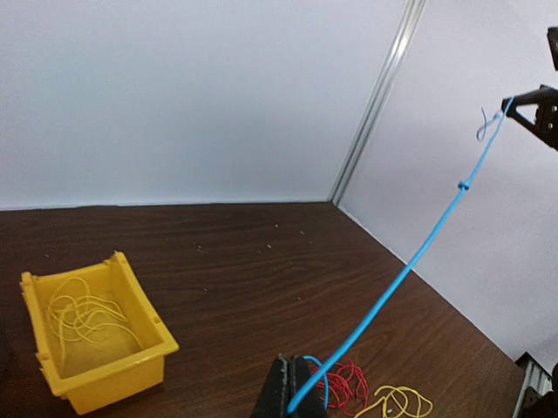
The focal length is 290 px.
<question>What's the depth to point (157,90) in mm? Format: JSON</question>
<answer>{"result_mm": 455}</answer>
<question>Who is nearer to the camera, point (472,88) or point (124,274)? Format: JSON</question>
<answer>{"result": "point (124,274)"}</answer>
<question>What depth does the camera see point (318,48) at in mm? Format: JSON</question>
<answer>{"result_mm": 588}</answer>
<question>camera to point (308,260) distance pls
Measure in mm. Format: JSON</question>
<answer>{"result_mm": 564}</answer>
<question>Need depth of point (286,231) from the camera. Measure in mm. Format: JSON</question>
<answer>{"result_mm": 634}</answer>
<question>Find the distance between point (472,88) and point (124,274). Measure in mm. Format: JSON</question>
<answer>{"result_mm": 786}</answer>
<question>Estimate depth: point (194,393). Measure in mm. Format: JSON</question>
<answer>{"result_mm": 265}</answer>
